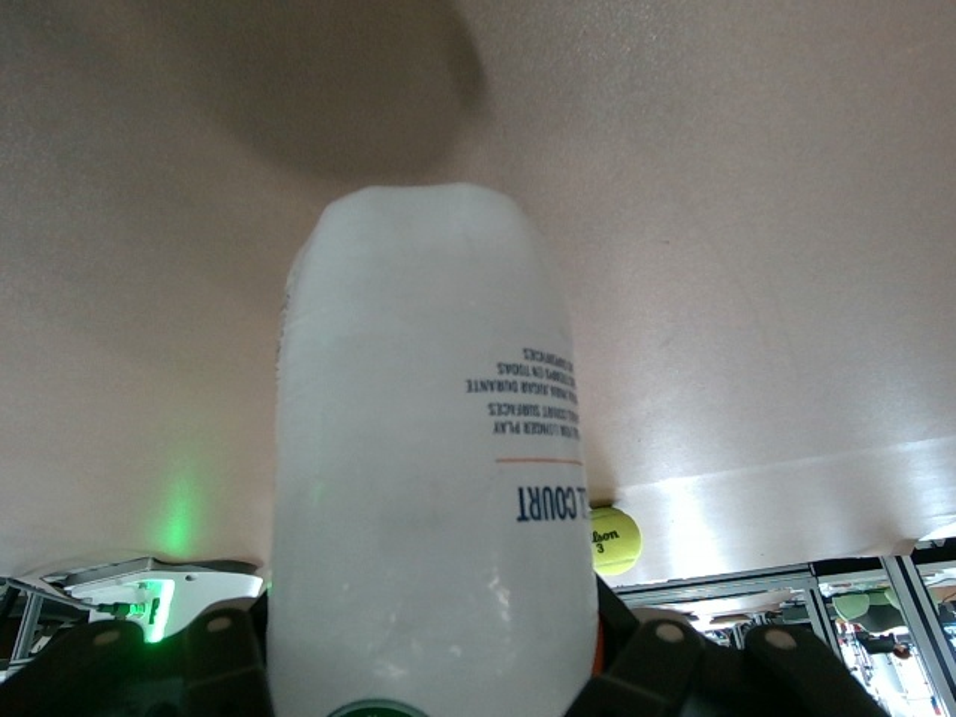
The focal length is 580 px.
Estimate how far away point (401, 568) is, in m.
0.100
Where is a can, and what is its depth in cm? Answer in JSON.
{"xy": [426, 478], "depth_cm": 10.4}
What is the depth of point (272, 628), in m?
0.108
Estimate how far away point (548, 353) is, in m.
0.123
